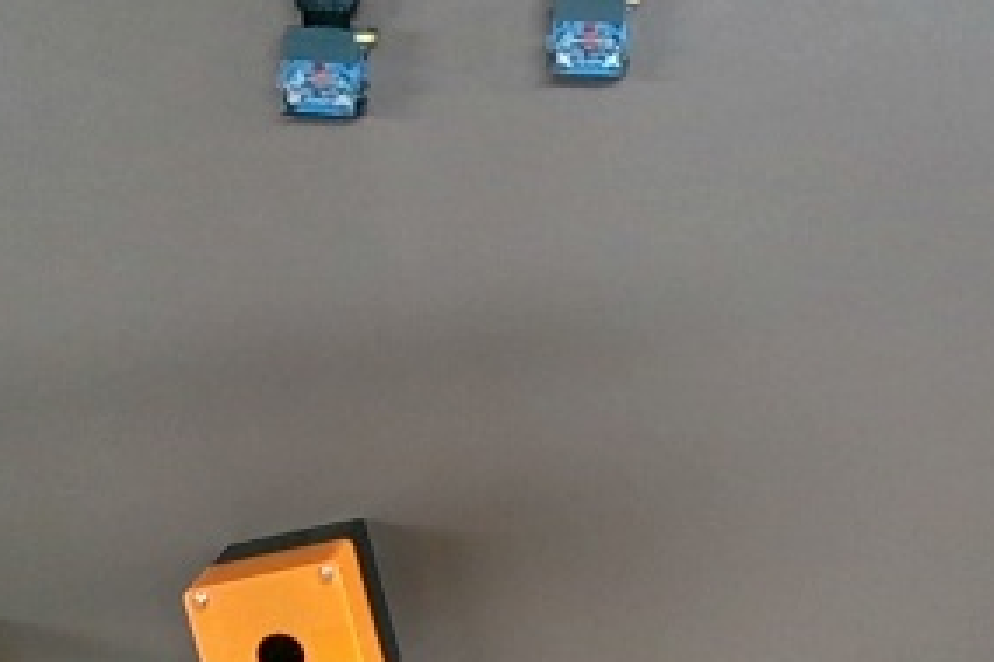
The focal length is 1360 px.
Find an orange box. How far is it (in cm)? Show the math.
Position in the image: (292, 632)
Endpoints: (201, 655), (386, 616)
Size in pixels = √((386 - 201)² + (655 - 616)²) = 189 px
Physical size ≈ 8.4 cm
Distance = focal length · physical size / size in pixels = 1360 · 8.4 / 189 = 60.4 cm
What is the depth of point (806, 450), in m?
0.662
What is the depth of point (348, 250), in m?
0.645
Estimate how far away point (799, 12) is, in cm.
62.8
